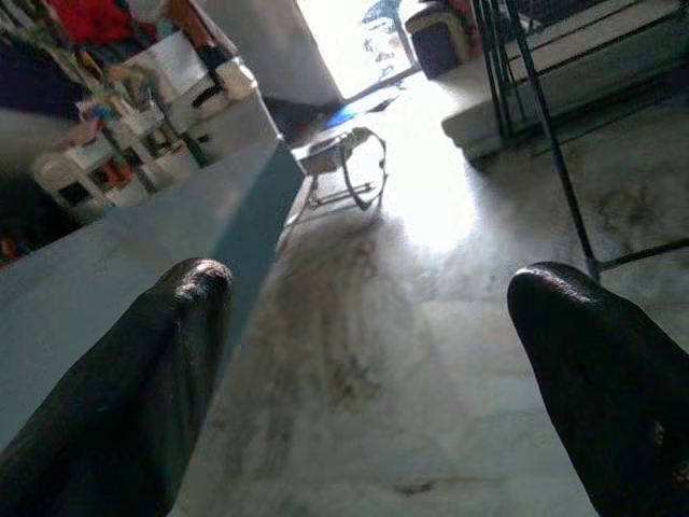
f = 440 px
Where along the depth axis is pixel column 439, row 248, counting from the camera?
~1358 millimetres
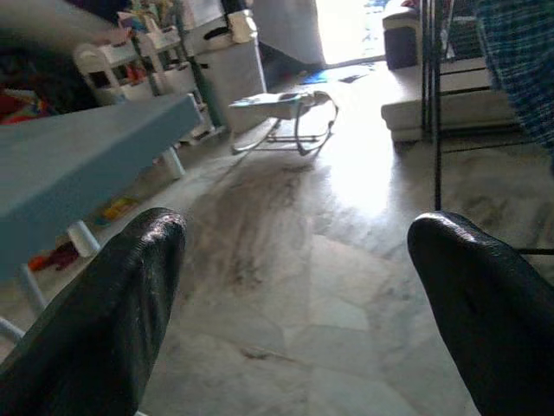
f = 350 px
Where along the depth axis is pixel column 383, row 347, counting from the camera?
~878 millimetres
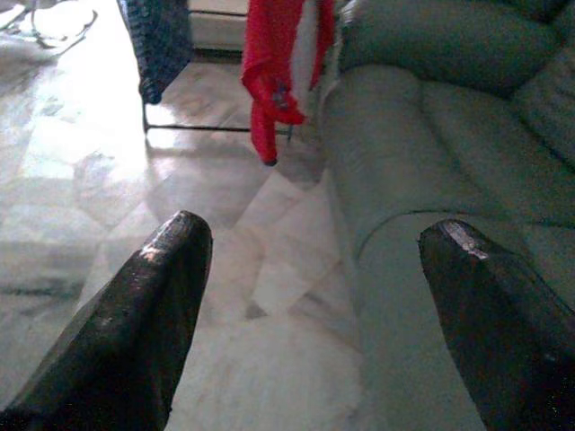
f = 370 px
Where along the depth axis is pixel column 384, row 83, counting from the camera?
~874 millimetres
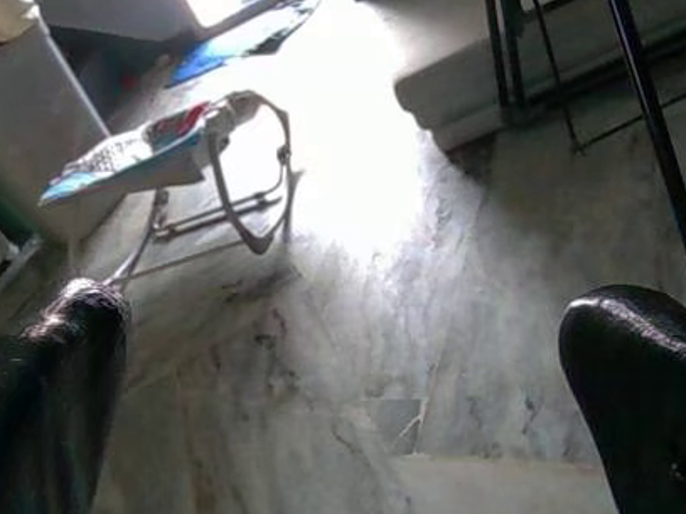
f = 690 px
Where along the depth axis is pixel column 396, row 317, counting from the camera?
~1162 millimetres
